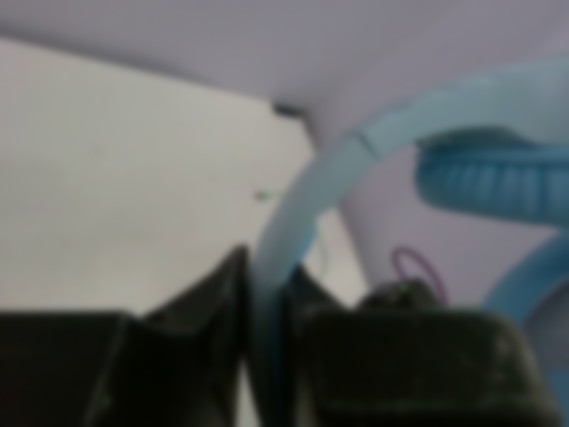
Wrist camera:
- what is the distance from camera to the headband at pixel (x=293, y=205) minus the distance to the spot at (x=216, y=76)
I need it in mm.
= -642
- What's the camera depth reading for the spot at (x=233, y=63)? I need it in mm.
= 723
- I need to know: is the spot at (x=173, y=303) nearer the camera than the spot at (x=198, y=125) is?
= Yes
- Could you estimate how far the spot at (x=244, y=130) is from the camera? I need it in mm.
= 789
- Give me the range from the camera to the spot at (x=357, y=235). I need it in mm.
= 982
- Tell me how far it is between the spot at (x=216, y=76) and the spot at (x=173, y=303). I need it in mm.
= 738
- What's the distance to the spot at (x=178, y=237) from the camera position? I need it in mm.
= 568
